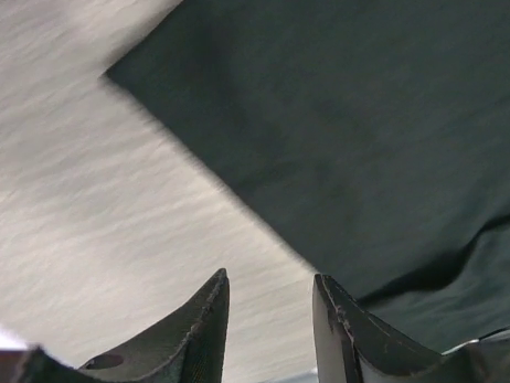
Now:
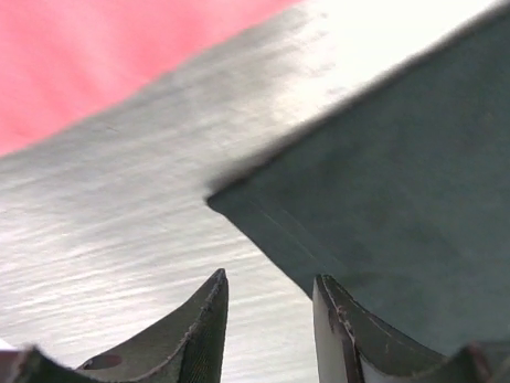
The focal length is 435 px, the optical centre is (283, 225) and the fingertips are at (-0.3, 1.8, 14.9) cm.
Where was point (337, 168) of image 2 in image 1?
[233, 33]
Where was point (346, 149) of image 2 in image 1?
[238, 9]
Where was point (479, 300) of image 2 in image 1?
[402, 190]
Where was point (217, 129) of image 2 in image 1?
out of view
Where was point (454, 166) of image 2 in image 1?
[353, 27]
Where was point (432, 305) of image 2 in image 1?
[356, 198]
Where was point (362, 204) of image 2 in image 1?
[267, 76]
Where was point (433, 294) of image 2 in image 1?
[355, 185]
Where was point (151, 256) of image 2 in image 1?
[59, 156]
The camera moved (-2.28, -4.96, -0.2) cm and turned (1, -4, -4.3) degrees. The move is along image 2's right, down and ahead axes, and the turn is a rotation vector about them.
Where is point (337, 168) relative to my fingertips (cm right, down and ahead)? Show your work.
Same point in image 1: (233, 33)
Lens distortion: small
With the camera's turn undone = (233, 33) rotated by (-1, 4, 4.3) degrees = (278, 41)
Disparity in y = 41 - 168 = -127 px
Pixels from centre = 41 - 225 = -184 px
Depth = (focal length * move down - pixels from centre * move ahead) / disparity = (435 * (-4.96) - (-184) * (-0.2)) / (-127) = (-2157.6 - 36.8) / (-127) = -2194.4 / (-127) = 17.3 cm
Right of the camera = (x - centre x) * depth / focal length = (337 - 283) * 17.3 / 435 = 2.1 cm
Down from the camera = (y - centre y) * depth / focal length = (168 - 225) * 17.3 / 435 = -2.3 cm
Offset = (right, down, depth) - fingertips = (2.1, -2.3, 17.3) - (-0.3, 1.8, 14.9) = (2.4, -4.1, 2.4) cm
Between the fingers? no
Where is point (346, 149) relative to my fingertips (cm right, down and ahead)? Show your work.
Same point in image 1: (238, 9)
Lens distortion: small
With the camera's turn undone = (238, 9) rotated by (-1, 4, 4.3) degrees = (285, 18)
Disparity in y = 18 - 149 = -131 px
Pixels from centre = 18 - 225 = -207 px
Depth = (focal length * move down - pixels from centre * move ahead) / disparity = (435 * (-4.96) - (-207) * (-0.2)) / (-131) = (-2157.6 - 41.4) / (-131) = -2199 / (-131) = 16.8 cm
Right of the camera = (x - centre x) * depth / focal length = (346 - 283) * 16.8 / 435 = 2.4 cm
Down from the camera = (y - centre y) * depth / focal length = (149 - 225) * 16.8 / 435 = -2.9 cm
Offset = (right, down, depth) - fingertips = (2.4, -2.9, 16.8) - (-0.3, 1.8, 14.9) = (2.7, -4.7, 1.9) cm
Between the fingers? no
